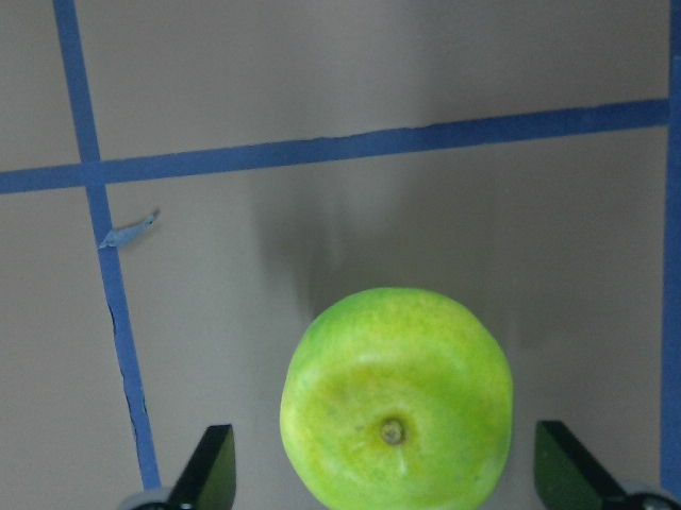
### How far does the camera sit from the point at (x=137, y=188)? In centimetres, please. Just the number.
21.5

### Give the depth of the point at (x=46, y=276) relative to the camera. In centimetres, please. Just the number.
23.0

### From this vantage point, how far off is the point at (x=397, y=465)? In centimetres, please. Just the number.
15.3

